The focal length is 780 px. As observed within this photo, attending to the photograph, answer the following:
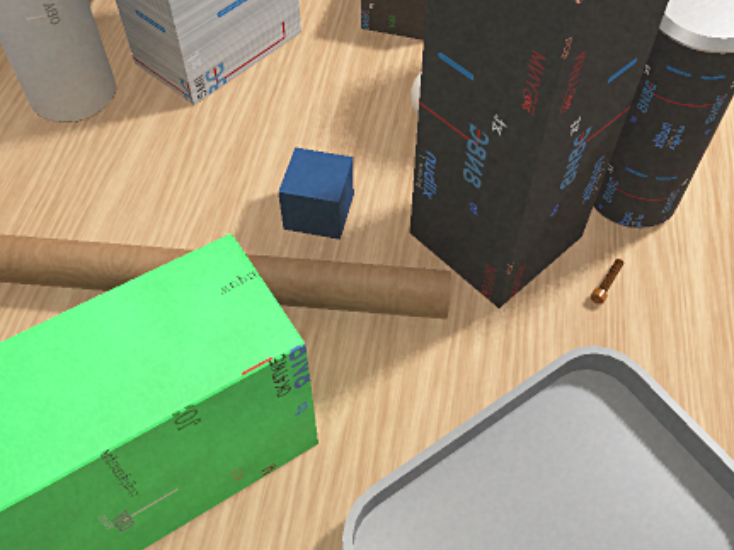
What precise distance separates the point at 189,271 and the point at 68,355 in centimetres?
5.2

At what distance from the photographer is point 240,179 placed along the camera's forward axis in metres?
0.457

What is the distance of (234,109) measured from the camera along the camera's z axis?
0.490 m

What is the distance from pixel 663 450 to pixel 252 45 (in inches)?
13.41

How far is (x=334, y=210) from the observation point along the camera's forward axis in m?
0.412

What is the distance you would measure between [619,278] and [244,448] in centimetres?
21.9

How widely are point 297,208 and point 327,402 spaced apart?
0.348 ft

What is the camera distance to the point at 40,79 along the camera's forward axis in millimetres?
449

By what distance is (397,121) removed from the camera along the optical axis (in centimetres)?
48.4

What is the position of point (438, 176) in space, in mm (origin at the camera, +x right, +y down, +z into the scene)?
(35, -48, 376)

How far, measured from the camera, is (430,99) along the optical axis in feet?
1.128

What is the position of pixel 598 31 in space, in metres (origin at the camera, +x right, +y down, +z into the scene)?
(0.083, -0.087, 0.274)

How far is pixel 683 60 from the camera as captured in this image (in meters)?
0.336

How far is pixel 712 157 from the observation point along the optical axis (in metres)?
0.467

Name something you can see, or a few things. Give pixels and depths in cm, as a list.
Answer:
- hammer [84, 264]: 39.5 cm
- block [317, 193]: 40.9 cm
- box [533, 63]: 28.0 cm
